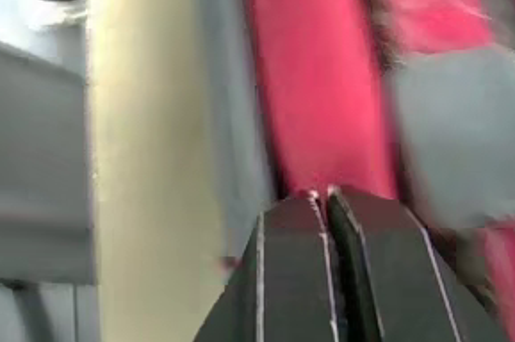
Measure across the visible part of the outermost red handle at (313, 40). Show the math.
Actual span: about 2.1 cm
Endpoints: (253, 51), (371, 30)
Span in pixels = sqrt((371 - 253)^2 + (51 - 30)^2) = 120 px
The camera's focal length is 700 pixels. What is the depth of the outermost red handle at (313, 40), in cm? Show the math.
Distance from the camera = focal length * actual span / span in pixels = 700 * 2.1 / 120 = 12.2 cm
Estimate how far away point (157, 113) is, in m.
0.144
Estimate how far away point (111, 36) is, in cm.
15.6
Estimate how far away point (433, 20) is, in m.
0.120
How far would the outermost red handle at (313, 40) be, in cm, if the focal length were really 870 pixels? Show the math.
Distance from the camera = focal length * actual span / span in pixels = 870 * 2.1 / 120 = 15.2 cm
